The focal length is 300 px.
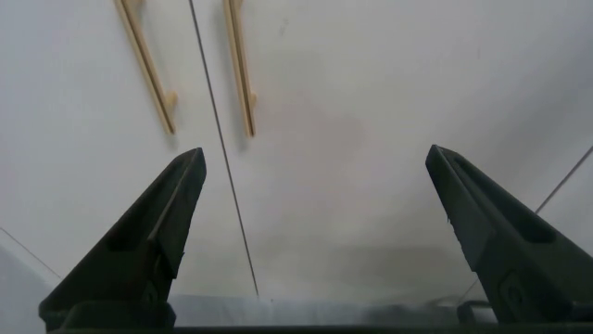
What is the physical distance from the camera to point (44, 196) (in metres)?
0.384

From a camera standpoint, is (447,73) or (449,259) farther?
(449,259)

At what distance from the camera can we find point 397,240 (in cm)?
44.4

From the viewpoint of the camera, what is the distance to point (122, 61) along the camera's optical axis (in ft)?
0.828

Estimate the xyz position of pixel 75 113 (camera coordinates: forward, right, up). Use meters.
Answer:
(0.291, -0.216, 0.055)

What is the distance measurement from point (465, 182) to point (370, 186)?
25.8cm

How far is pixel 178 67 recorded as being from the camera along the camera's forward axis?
0.256 metres

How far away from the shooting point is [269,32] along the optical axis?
23.4 cm

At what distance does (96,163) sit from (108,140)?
0.046m

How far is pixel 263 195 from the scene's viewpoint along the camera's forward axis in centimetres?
37.6

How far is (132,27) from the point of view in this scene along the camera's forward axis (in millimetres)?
225

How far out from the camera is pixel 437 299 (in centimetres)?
60.2

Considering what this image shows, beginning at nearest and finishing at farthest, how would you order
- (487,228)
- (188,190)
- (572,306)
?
1. (572,306)
2. (487,228)
3. (188,190)

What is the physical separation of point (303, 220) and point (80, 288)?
0.352 m

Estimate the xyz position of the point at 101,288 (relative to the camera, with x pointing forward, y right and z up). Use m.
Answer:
(0.067, -0.044, -0.027)

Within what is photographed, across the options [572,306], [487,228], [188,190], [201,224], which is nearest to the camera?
[572,306]

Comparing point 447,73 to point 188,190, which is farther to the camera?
point 447,73

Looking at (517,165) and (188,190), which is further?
(517,165)

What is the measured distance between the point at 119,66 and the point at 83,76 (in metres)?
0.038

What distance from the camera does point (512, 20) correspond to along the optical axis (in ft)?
0.736

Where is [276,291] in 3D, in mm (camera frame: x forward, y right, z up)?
(590, -38, -241)

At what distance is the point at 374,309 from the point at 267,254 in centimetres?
37.7

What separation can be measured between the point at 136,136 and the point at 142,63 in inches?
3.73
